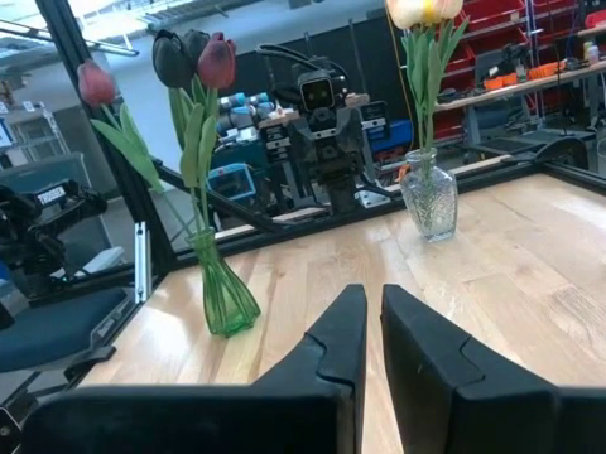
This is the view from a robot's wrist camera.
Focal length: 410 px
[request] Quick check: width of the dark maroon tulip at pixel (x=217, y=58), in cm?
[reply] 3.3 centimetres
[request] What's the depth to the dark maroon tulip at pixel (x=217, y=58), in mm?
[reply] 369 millimetres
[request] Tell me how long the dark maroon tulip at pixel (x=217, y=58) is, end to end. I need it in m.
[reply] 0.048 metres
